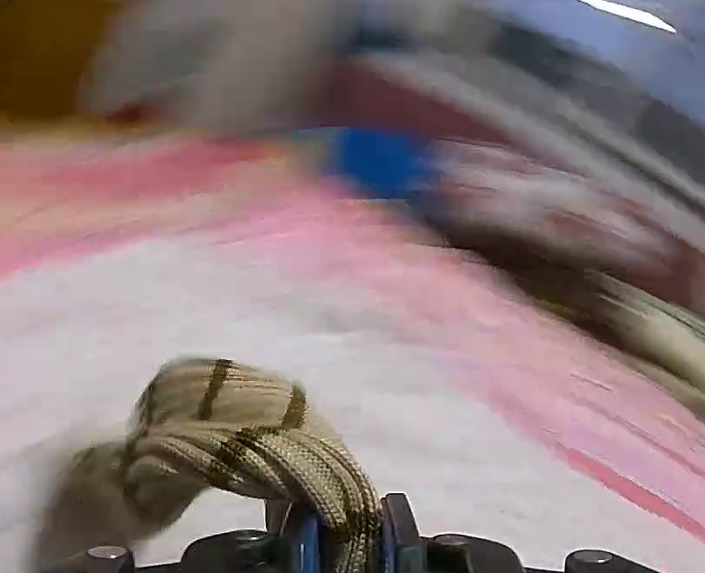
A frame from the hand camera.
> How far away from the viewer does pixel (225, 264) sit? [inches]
I'd say 21.1 inches.
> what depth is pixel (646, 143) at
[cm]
Estimated at 226.4 centimeters.
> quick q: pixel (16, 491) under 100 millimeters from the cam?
No.
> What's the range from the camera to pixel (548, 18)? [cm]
233.2 centimeters from the camera.
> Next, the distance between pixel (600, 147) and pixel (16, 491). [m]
About 2.322 meters.
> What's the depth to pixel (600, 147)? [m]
I'd estimate 2.215 meters.
